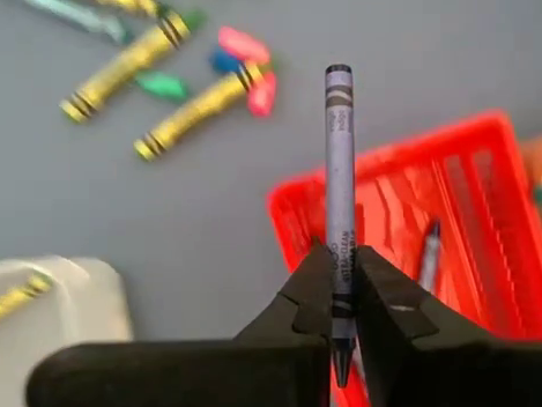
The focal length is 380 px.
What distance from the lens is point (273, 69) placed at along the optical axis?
20.9cm

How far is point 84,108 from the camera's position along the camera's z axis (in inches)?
8.21

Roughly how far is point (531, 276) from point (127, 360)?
0.193m

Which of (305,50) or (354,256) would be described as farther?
(305,50)

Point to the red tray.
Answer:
(450,204)

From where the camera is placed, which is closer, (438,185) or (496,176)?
(496,176)

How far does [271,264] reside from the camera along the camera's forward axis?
0.716 ft

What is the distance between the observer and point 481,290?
8.38 inches

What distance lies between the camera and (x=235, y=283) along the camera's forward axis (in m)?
0.219

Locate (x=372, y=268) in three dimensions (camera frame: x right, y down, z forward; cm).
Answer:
(2.3, 1.5, 8.5)

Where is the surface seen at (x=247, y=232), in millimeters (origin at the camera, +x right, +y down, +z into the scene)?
(-12, 17, 217)

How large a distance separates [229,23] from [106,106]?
81 millimetres

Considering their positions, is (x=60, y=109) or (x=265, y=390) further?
(x=60, y=109)

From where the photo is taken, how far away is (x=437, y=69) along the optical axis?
0.212 m

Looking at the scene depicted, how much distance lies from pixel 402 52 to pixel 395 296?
18.3cm

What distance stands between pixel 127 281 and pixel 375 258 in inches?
6.64

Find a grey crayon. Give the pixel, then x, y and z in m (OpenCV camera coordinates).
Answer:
(340, 179), at (0.020, -0.007, 0.109)

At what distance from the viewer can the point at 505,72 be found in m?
0.211

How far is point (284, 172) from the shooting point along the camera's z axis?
8.48 inches
